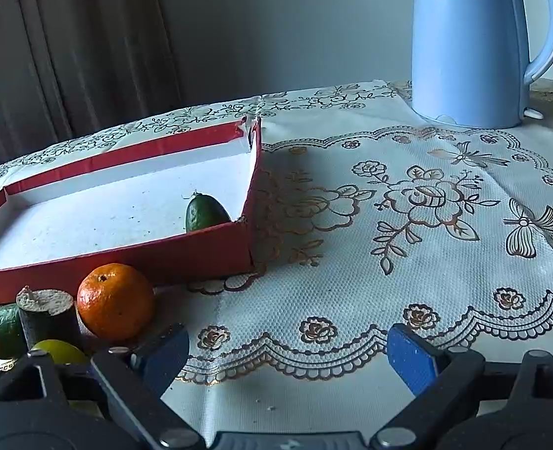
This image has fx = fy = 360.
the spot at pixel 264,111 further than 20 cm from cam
Yes

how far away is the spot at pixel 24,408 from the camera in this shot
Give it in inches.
2.2

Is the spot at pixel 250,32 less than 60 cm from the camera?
No

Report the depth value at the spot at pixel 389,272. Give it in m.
0.203

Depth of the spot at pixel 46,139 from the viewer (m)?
0.827

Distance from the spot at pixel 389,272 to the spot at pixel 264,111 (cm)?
35.8

